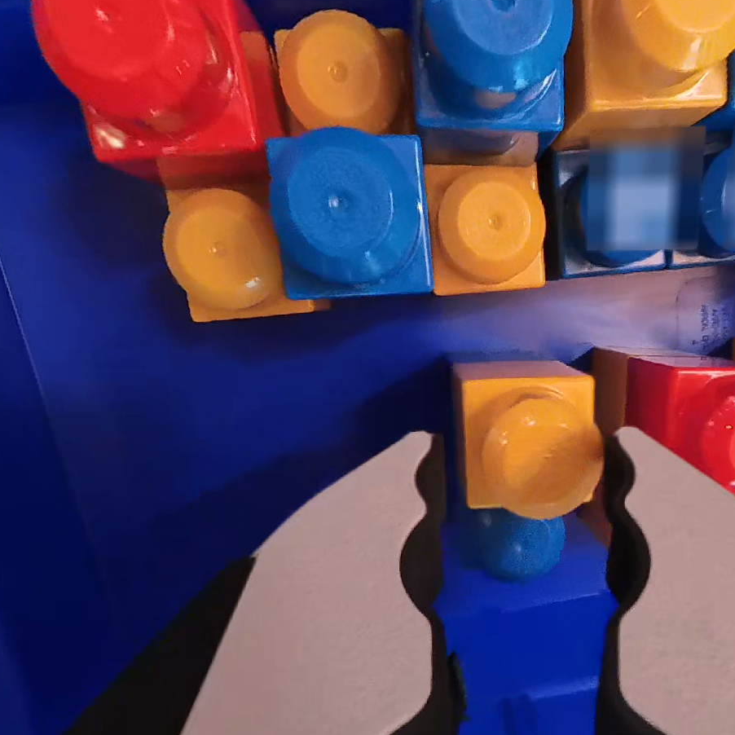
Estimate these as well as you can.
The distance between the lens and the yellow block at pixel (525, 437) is 13.1 cm.
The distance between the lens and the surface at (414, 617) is 8.0 cm.
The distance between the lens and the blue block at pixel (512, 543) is 16.9 cm.
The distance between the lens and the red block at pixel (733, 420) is 12.8 cm.
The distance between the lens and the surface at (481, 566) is 17.8 cm.
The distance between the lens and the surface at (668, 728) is 5.8 cm.
